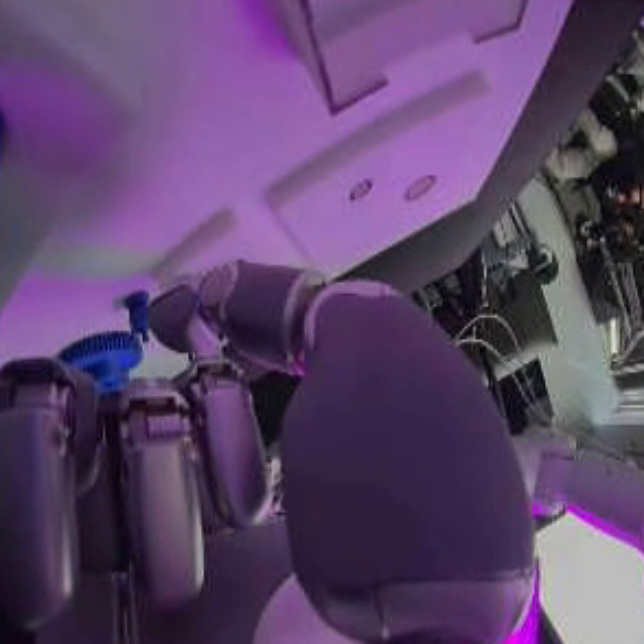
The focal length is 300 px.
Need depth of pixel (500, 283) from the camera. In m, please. 1.295 m
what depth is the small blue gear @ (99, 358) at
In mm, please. 146 mm
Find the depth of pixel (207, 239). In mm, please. 125 mm
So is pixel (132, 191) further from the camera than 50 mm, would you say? Yes
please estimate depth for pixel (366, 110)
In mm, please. 110 mm
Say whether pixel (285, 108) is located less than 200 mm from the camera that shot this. Yes
